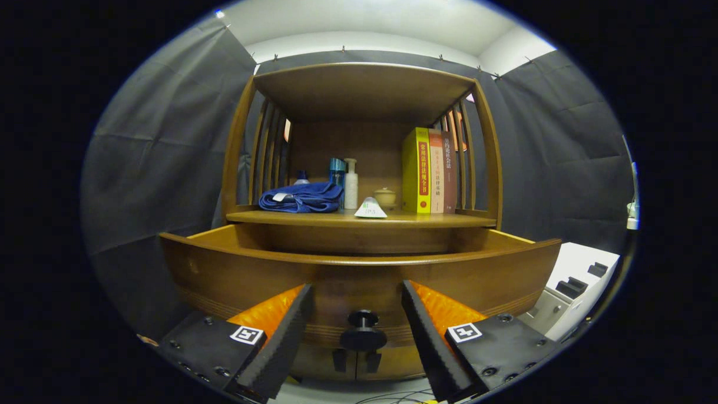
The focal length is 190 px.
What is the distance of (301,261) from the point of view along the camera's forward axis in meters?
0.14

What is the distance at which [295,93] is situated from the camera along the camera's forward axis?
0.44m

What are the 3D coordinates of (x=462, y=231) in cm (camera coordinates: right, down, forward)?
(23.8, 7.4, 39.3)

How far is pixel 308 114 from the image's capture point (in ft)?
1.97

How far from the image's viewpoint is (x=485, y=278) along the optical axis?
0.14 m

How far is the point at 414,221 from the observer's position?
0.31 m

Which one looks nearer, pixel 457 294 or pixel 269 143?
pixel 457 294

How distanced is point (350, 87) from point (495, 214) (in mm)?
492

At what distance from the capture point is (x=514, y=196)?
92.9cm

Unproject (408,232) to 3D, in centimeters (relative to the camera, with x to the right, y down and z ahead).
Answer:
(12.2, 8.5, 45.8)

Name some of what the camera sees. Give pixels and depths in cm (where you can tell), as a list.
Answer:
- blue cloth [301,197]: 41.4 cm
- dark knob [362,335]
- wooden cabinet [362,167]: 66.7 cm
- drawer [359,273]: 14.4 cm

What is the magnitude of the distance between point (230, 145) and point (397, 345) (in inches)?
17.60

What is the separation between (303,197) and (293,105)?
0.37 m

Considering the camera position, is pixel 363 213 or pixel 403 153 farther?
pixel 403 153

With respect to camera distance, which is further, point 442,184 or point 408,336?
point 442,184

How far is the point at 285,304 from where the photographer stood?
10.6cm

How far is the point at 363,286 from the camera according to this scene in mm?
144

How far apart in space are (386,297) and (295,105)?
2.066 ft
